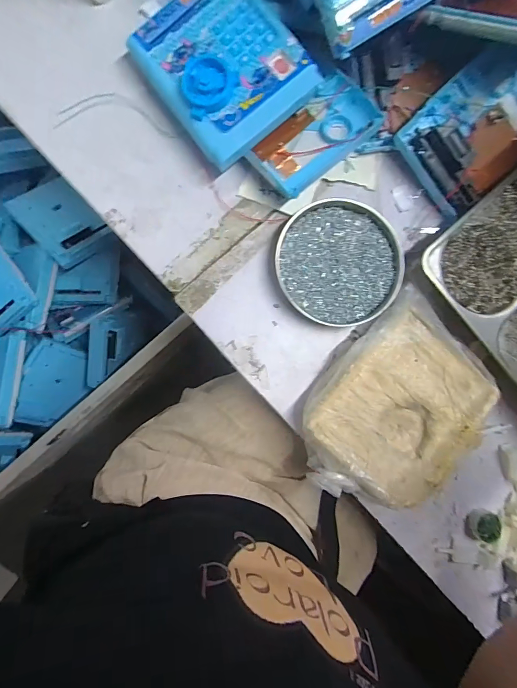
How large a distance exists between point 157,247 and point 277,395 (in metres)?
0.21

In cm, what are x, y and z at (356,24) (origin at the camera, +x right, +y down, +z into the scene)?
(9.1, -29.5, 33.0)

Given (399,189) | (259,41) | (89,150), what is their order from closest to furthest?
(259,41), (89,150), (399,189)

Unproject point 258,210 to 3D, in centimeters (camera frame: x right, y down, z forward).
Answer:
(0.0, -14.9, 39.9)

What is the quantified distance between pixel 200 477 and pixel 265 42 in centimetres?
46.2

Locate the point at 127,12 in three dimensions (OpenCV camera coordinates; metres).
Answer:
(-0.146, -0.368, 0.395)

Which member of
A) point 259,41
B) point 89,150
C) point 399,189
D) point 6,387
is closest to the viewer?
point 259,41

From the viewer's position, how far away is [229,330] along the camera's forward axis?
39.4 cm

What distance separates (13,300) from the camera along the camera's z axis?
1.920ft

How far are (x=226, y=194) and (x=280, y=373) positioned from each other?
20.7cm

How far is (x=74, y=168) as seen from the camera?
1.238 ft

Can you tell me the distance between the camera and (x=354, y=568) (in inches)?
18.10

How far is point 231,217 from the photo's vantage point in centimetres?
39.5

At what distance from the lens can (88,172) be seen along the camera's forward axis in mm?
380

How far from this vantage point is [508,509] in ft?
1.35

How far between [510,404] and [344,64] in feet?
1.41

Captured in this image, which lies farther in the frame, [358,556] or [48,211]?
[48,211]

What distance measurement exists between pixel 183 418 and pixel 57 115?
14.58 inches

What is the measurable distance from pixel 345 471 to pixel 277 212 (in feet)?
0.95

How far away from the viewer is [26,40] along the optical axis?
0.39 m

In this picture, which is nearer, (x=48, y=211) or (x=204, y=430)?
(x=204, y=430)

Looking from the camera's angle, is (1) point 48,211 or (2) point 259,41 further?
(1) point 48,211

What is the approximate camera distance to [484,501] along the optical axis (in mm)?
418
